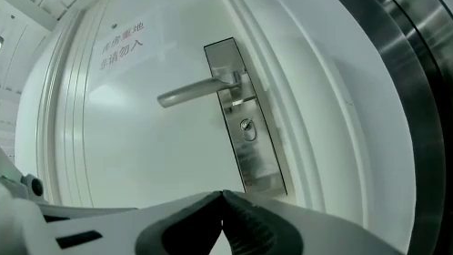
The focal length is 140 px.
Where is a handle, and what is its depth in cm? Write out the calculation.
Pixel: (196, 90)
Edges: (157, 101), (226, 82)
Apparent span = √((226 − 157)² + (101 − 82)²) = 72 px
Real span ≈ 10.9 cm
Distance = focal length × real span ÷ apparent span = 140 × 10.9 ÷ 72 = 21.2 cm
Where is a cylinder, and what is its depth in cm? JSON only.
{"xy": [247, 128], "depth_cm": 23.4}
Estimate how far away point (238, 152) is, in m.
0.233
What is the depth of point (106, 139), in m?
0.292
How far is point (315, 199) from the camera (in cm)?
17.2
